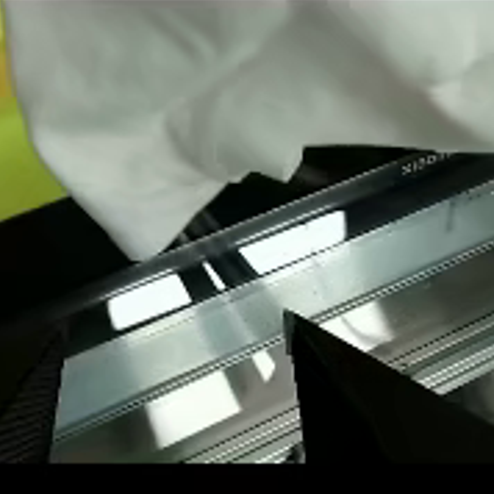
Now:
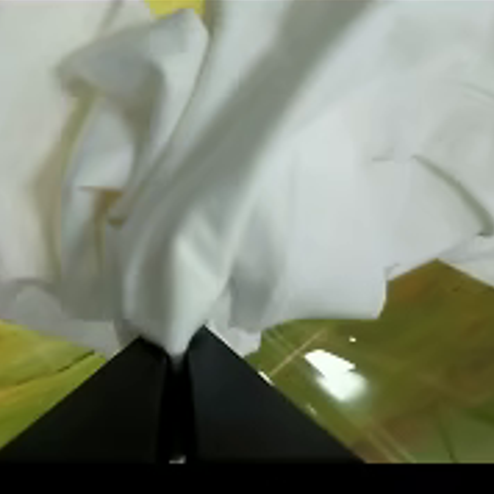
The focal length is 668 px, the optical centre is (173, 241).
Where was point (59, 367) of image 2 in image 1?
out of view
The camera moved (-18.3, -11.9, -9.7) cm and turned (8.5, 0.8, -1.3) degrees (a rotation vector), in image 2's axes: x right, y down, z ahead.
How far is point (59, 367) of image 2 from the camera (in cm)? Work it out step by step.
Same point in image 1: out of view, so can't triangulate
Estimated depth ~ 23.1 cm
